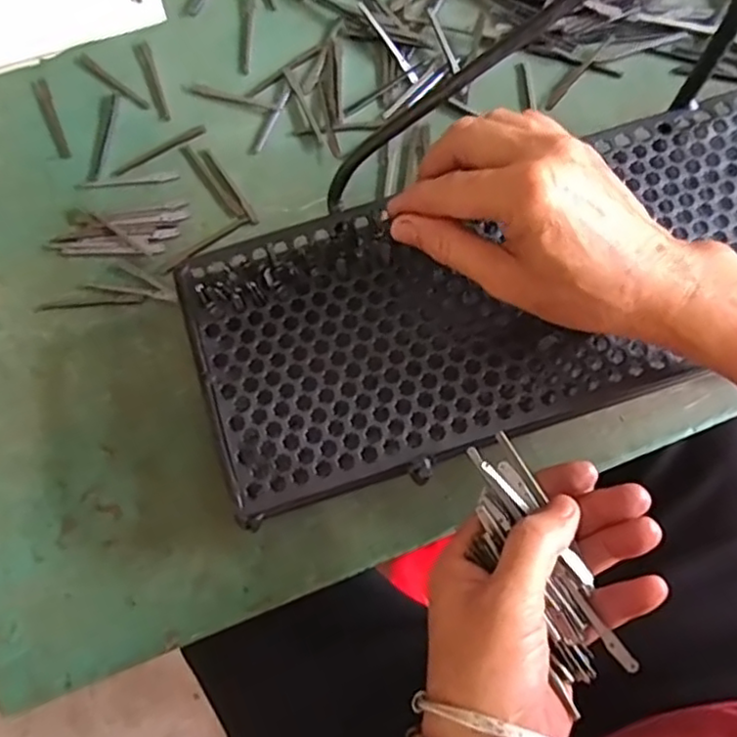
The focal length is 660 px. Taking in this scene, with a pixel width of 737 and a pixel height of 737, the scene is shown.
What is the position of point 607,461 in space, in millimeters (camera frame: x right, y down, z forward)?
(142, 56, 391)

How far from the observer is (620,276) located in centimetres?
26.5

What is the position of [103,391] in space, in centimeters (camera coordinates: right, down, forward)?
(-16.5, 1.4, 41.0)

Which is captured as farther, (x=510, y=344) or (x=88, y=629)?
(x=88, y=629)

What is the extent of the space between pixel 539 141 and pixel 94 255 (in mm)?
300

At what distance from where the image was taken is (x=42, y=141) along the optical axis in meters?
0.456

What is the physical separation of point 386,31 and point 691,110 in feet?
0.689

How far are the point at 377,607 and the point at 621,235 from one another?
0.316m

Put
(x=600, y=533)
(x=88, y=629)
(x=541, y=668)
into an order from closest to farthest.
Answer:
(x=541, y=668) → (x=600, y=533) → (x=88, y=629)

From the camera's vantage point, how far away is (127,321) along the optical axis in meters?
0.421

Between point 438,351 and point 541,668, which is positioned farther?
point 438,351

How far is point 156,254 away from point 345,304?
6.08 inches

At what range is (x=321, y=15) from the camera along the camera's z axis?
1.550 feet

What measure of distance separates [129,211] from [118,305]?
64 mm

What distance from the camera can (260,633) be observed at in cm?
46.1

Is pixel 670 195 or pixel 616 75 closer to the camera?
pixel 670 195

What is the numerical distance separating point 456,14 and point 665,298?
1.001 feet

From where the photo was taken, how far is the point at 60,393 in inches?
16.13

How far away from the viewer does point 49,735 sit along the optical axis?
0.920 meters

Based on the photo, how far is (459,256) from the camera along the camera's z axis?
0.296m

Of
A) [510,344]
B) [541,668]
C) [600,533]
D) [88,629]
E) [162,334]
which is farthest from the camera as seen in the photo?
[162,334]

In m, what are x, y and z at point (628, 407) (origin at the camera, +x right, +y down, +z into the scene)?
(0.156, 0.023, 0.393)

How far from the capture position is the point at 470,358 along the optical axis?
334 millimetres
